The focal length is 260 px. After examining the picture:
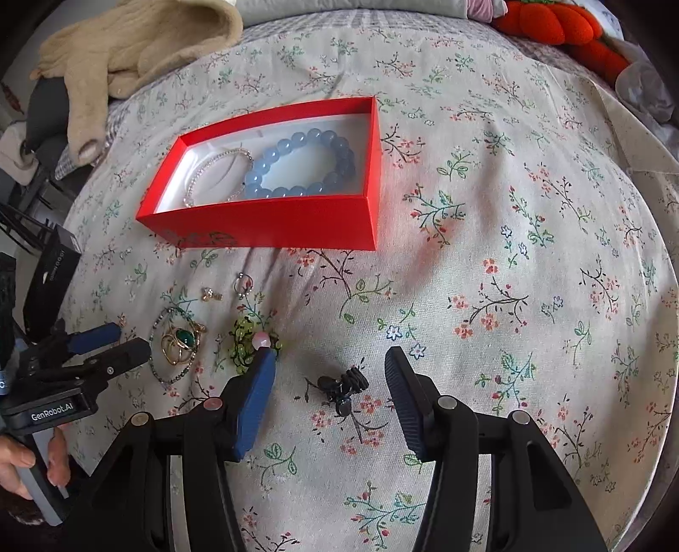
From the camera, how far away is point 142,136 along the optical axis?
1.091 feet

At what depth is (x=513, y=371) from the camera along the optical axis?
123mm

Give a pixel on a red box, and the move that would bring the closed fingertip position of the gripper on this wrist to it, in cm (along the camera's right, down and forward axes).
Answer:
[271,221], offset (-3.7, -7.5, 1.8)

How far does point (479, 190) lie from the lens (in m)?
0.16

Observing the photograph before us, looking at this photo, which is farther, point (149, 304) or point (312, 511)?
point (149, 304)

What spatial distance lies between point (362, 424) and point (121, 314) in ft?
0.79

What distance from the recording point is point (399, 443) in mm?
119

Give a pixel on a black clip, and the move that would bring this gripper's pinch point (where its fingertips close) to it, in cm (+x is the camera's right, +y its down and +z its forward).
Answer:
(343,387), offset (0.5, 1.4, -0.3)

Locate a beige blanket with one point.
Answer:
(127,46)

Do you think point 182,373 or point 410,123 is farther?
point 410,123

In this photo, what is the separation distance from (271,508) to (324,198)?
17.5 centimetres

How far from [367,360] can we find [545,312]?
0.12m

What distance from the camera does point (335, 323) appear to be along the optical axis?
0.492 ft

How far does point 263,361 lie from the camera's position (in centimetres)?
10.6

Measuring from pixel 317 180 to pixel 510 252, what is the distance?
0.437ft

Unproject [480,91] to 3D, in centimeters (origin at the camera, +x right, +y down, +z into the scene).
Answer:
(19.2, -25.3, 22.4)

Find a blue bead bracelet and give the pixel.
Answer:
(301, 163)

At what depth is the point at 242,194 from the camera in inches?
6.27

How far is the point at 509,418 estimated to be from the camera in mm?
66

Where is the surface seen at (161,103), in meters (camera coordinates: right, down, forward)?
(-0.362, -0.388, 0.358)

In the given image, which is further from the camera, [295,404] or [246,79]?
[246,79]
